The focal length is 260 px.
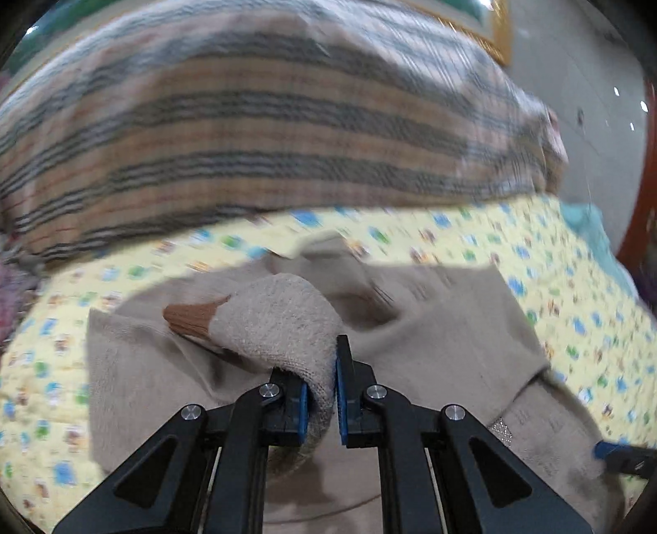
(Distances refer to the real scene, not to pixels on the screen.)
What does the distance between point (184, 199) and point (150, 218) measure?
6.2 cm

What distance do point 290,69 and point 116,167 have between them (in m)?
0.261

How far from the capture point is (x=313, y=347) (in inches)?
3.87

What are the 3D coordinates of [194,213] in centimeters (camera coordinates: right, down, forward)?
(-19.0, -7.8, 32.3)

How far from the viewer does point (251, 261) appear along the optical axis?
275mm

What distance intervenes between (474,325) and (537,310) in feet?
0.481

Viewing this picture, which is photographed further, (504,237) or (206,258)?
(504,237)

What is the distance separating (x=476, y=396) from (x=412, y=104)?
400mm

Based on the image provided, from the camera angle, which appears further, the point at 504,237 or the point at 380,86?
the point at 504,237

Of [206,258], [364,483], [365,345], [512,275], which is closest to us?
[364,483]

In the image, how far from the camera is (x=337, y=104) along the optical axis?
0.298m

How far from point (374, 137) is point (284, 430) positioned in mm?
381

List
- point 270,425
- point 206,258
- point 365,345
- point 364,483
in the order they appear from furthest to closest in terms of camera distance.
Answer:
1. point 206,258
2. point 365,345
3. point 364,483
4. point 270,425

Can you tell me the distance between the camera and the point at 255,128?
28.6 cm

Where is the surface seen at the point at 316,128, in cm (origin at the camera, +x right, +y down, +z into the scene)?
(-1.5, -19.0, 31.2)

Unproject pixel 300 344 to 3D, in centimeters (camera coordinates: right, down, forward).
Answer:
(-1.1, 3.1, 9.8)

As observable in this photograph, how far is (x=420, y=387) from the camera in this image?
0.203m

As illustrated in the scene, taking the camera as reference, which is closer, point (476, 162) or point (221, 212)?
point (221, 212)

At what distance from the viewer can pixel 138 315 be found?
0.698 feet

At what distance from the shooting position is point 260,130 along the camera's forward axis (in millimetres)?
290

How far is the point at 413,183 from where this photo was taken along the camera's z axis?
1.342ft

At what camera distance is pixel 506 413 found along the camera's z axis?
0.581ft

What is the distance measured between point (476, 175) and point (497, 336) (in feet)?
1.165
